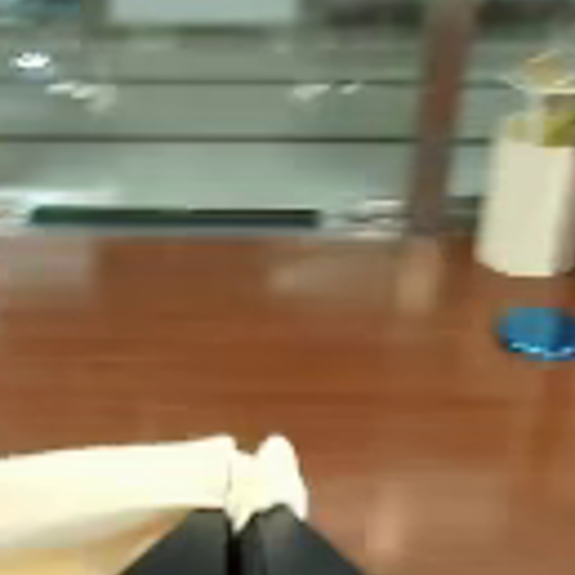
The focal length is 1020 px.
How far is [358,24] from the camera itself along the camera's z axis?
1.304 m

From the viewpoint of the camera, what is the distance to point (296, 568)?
15.5 cm

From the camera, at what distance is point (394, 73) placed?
4.372 ft

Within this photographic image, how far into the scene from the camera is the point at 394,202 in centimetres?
142.3

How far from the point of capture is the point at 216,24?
1.298 m

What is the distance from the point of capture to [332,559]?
155 mm

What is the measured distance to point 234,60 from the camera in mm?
1320

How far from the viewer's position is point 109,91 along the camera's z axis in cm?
133.2
